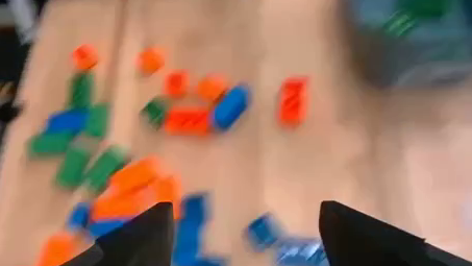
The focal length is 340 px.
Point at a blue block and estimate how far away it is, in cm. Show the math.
Pixel: (231, 105)
Edges: (215, 125), (247, 88)
Apparent span = √((247 - 215)² + (125 - 88)²) = 49 px
Real span ≈ 7.0 cm
Depth = focal length · real span / apparent span = 340 · 7.0 / 49 = 48.6 cm
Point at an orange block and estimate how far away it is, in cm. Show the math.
Pixel: (188, 120)
Edges: (165, 120), (208, 122)
Apparent span = √((208 - 165)² + (122 - 120)²) = 43 px
Real span ≈ 6.4 cm
Depth = focal length · real span / apparent span = 340 · 6.4 / 43 = 50.6 cm
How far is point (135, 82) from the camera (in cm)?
55.2
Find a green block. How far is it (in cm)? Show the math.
Pixel: (76, 158)
Edges: (66, 187), (79, 148)
Apparent span = √((79 - 66)² + (187 - 148)²) = 41 px
Real span ≈ 6.0 cm
Depth = focal length · real span / apparent span = 340 · 6.0 / 41 = 49.8 cm
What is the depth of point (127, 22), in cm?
61.3
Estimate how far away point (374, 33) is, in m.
0.391
